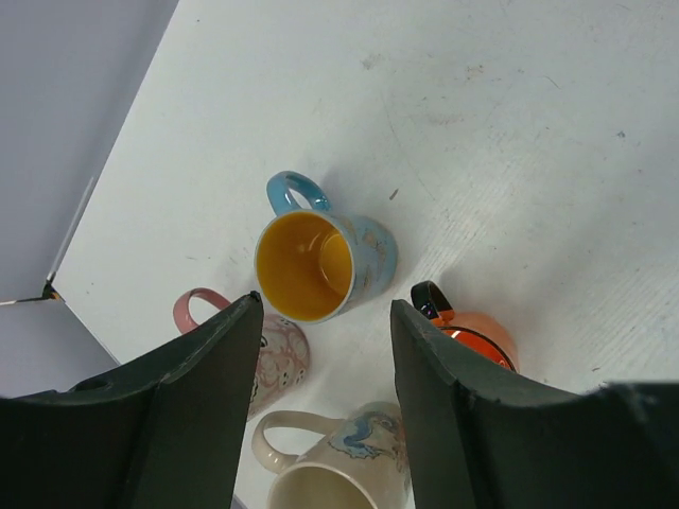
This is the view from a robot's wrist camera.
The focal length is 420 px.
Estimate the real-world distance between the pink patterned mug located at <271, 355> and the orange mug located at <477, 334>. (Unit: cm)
Roughly 18.1cm
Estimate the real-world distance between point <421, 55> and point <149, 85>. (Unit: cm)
Roughly 33.8cm
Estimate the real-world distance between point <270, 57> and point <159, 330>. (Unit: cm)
Roughly 34.8cm
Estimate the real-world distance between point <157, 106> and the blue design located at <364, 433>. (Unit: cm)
Roughly 44.1cm
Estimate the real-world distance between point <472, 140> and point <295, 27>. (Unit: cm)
Roughly 22.0cm
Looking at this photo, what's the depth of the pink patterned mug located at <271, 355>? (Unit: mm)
Roughly 374mm
